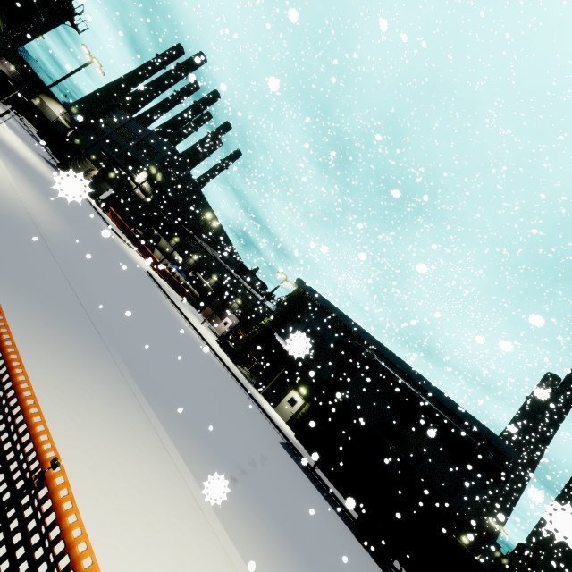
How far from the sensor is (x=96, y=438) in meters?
4.53

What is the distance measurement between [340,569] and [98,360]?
1034 cm

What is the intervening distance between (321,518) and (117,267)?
18.0 meters

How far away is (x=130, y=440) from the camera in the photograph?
5.18 metres

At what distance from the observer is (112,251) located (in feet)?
72.2

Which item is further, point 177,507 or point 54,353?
point 54,353

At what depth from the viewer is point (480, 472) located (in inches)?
797

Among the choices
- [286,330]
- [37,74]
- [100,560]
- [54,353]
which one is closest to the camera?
[100,560]

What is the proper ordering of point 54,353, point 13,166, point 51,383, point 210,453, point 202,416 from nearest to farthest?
1. point 51,383
2. point 54,353
3. point 210,453
4. point 202,416
5. point 13,166

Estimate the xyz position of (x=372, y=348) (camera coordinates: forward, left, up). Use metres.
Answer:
(25.61, -7.72, -5.56)

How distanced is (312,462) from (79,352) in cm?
1879

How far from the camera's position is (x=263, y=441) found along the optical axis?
47.7ft

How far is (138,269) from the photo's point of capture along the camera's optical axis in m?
26.6

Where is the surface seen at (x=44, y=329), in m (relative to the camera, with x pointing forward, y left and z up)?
(5.70, 4.82, -0.86)

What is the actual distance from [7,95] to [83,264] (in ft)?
174

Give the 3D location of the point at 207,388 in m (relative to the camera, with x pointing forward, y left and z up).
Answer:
(13.68, 3.74, -4.89)

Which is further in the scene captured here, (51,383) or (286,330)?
(286,330)

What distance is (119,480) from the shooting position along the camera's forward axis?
4223 millimetres

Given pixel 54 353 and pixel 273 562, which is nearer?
pixel 54 353

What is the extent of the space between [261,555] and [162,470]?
10.7 feet

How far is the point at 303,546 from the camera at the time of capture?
854 centimetres

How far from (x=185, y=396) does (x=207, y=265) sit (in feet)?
123

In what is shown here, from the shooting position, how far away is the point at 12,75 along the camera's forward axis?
6231 cm
